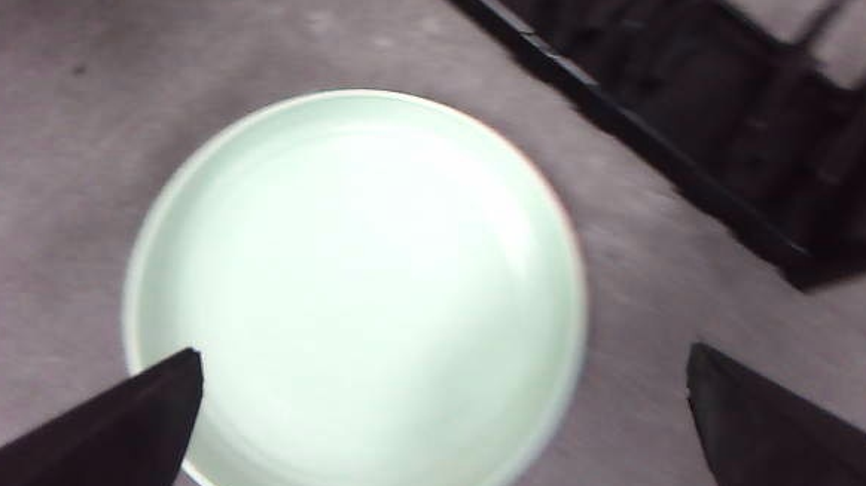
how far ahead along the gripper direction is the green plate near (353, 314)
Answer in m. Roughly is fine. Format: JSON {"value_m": 0.18}
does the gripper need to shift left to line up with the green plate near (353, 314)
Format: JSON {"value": true}
